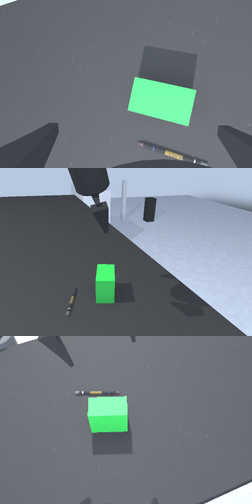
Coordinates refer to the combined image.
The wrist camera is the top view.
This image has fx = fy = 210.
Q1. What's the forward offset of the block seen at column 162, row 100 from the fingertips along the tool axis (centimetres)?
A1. 13.4

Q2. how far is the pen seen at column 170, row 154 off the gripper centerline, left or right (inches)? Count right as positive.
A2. 2.7

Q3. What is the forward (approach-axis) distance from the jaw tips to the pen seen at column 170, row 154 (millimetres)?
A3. 165

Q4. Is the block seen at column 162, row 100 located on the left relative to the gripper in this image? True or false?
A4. False.

